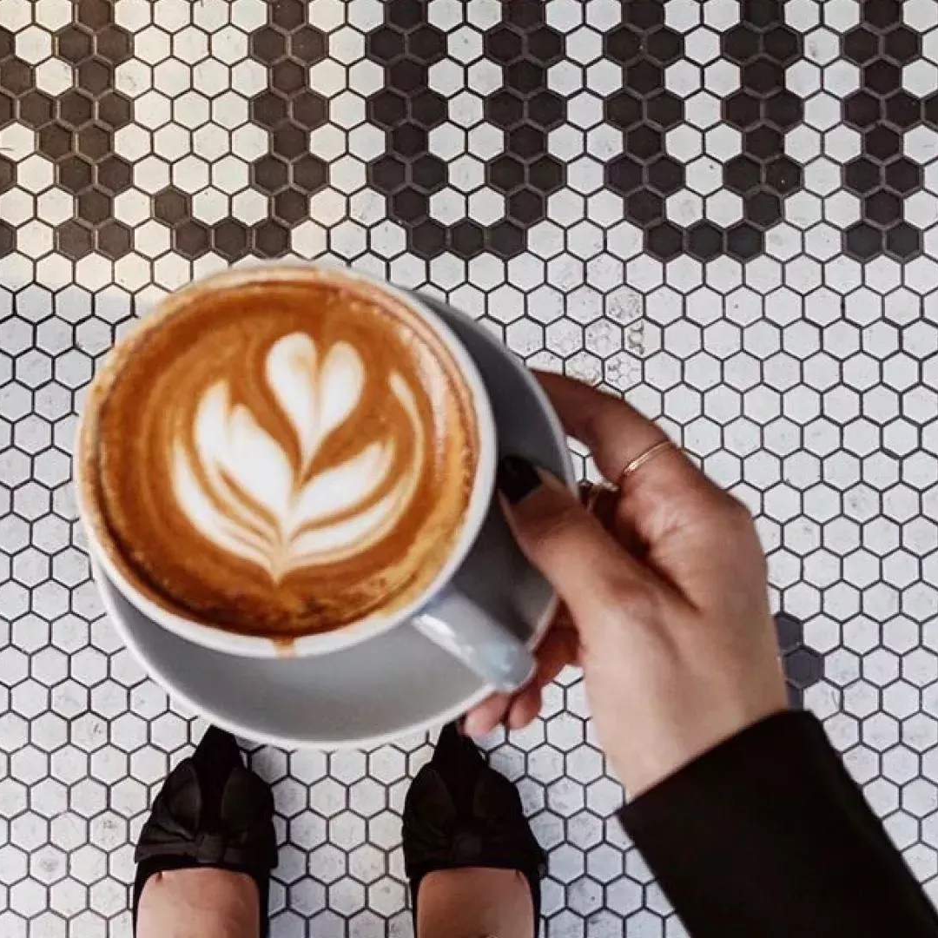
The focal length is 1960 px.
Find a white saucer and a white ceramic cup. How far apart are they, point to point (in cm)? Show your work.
White saucer: at (370, 666), depth ≈ 60.2 cm
White ceramic cup: at (434, 601), depth ≈ 55.2 cm
Difference across the image ≈ 2.8 cm
Depth difference = 60.2 - 55.2 = 5.0 cm
Total distance = √(difference across the image² + depth difference²) = √(2.8² + 5.0²) = 5.7 cm
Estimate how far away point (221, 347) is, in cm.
56.6
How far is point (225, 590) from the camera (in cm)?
56.5
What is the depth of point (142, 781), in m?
0.86
